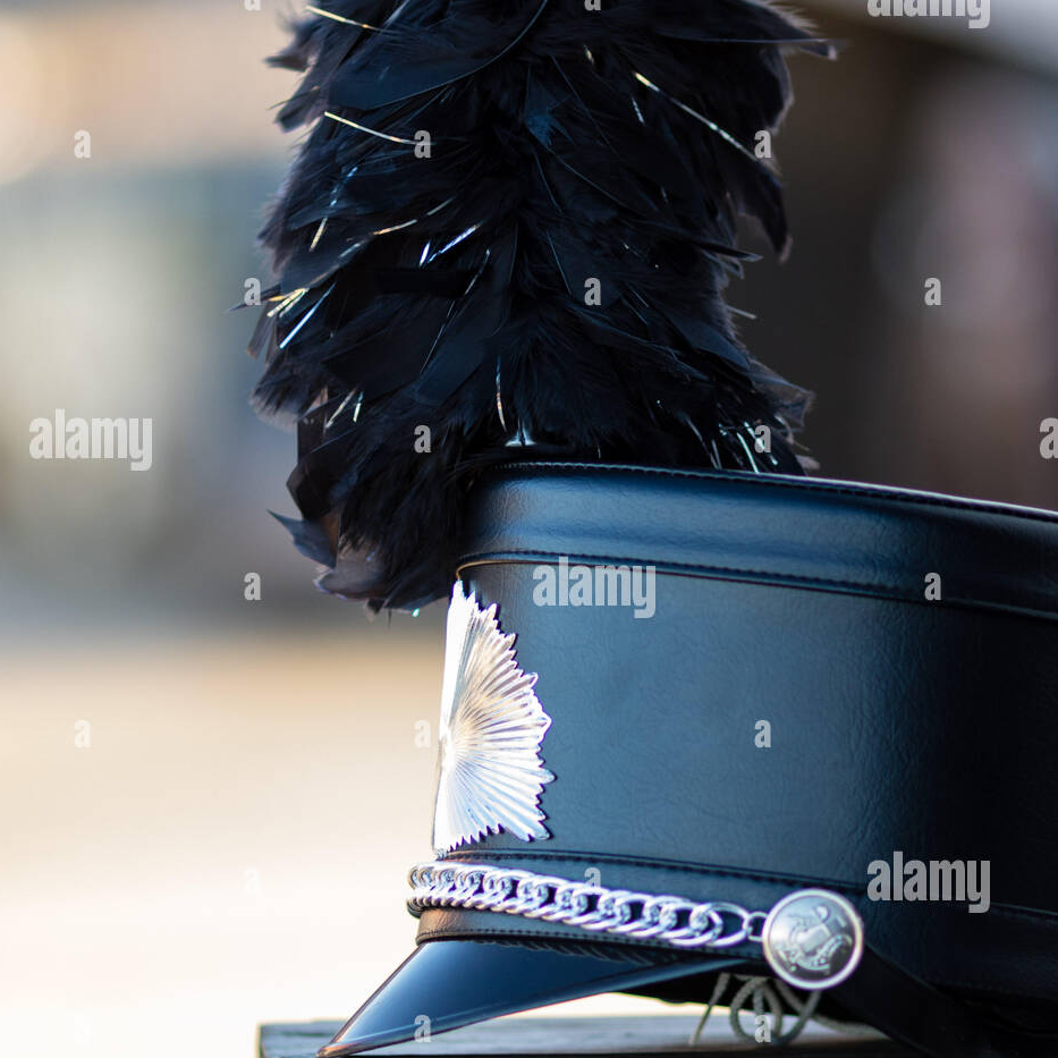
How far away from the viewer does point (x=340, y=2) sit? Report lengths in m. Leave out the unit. 0.814
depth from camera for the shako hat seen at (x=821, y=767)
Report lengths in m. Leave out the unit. 0.715
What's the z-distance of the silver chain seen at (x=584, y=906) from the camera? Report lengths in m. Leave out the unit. 0.711
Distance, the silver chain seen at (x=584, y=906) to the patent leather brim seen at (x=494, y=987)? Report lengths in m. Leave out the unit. 0.034
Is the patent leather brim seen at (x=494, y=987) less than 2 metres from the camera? yep
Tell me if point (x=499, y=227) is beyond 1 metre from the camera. nope
